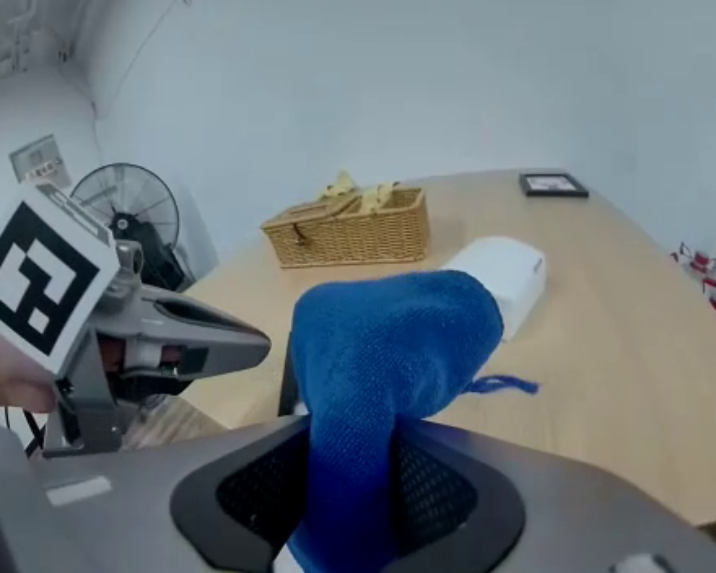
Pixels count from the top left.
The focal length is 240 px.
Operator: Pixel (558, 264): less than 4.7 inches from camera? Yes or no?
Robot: No
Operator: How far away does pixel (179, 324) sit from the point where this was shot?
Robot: 5.3 inches
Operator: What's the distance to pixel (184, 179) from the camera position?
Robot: 59.7 inches
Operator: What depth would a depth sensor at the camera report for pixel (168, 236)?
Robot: 77.2 inches
